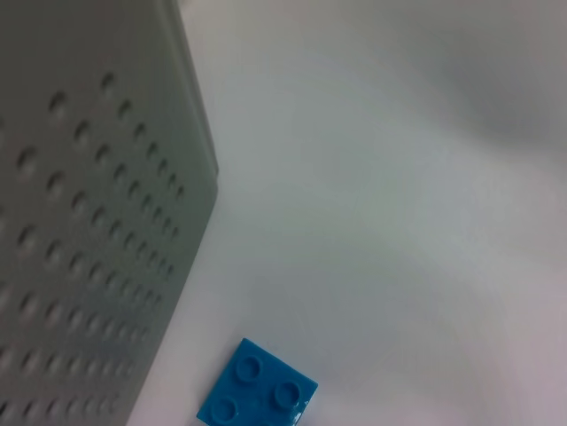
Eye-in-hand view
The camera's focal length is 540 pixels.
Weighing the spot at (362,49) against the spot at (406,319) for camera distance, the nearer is the spot at (406,319).
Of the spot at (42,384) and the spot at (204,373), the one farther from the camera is the spot at (204,373).
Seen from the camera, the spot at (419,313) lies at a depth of 8.0 inches.
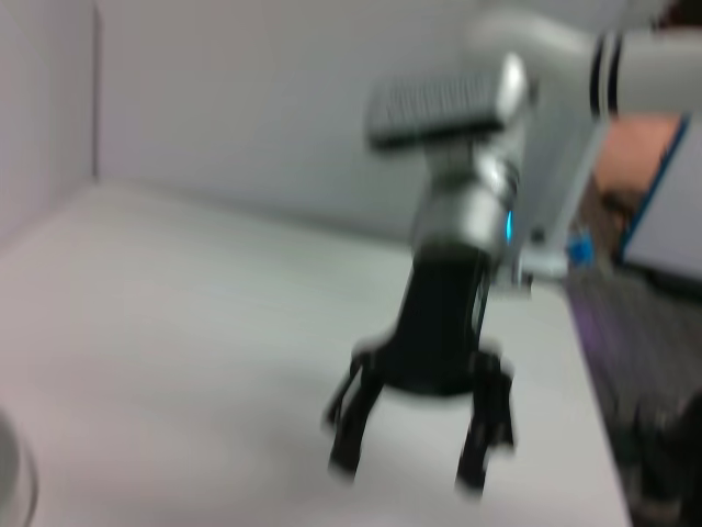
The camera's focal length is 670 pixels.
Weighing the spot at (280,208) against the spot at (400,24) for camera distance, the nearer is the spot at (400,24).
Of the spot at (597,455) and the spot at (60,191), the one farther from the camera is the spot at (60,191).
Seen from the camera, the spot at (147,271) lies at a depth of 25.6 inches.
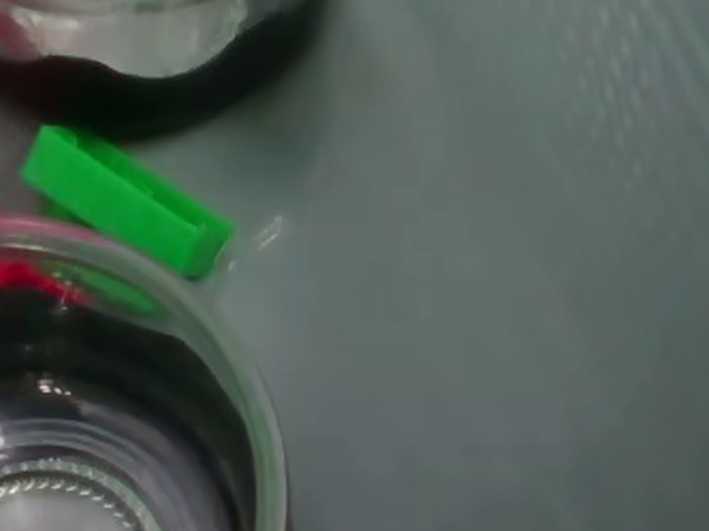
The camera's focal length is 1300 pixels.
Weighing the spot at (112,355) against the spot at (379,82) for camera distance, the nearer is the spot at (112,355).
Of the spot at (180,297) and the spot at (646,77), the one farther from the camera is the spot at (646,77).
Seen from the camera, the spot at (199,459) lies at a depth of 7.4 inches.
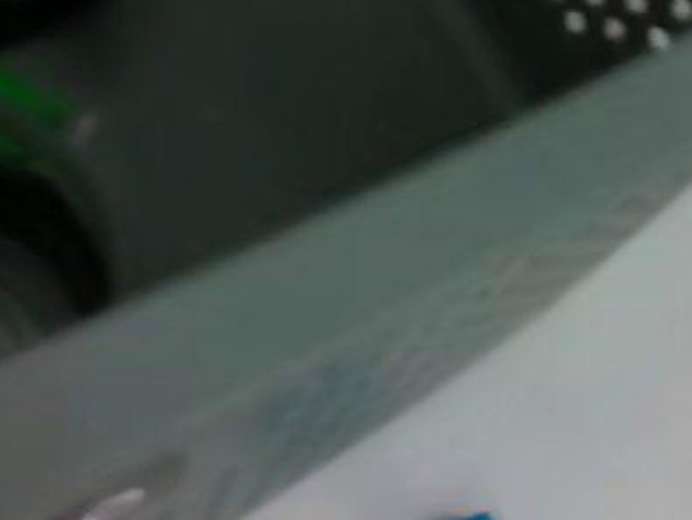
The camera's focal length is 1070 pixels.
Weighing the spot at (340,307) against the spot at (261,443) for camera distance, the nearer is the spot at (340,307).
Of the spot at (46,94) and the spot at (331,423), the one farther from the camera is the spot at (46,94).
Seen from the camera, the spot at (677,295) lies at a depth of 10.8 inches.
